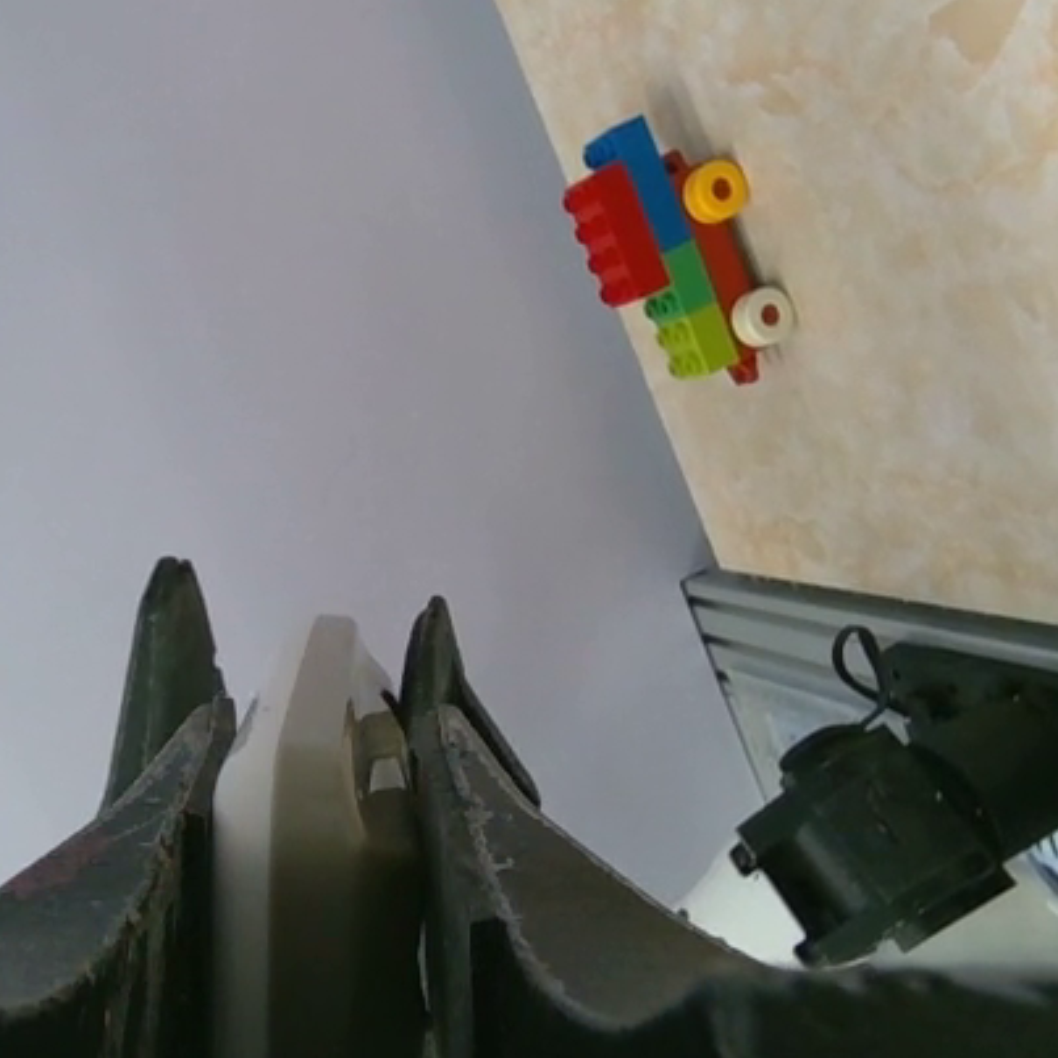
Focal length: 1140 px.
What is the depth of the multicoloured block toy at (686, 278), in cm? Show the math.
Physical span: about 12.6 cm
Edge pixels: (629, 122), (720, 368)
Apparent span = sqrt((720 - 629)^2 + (368 - 122)^2) = 262 px
Distance = focal length * physical span / apparent span = 1140 * 12.6 / 262 = 54.8 cm
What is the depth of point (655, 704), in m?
0.803
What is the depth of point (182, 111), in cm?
69.7
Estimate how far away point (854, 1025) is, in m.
0.033
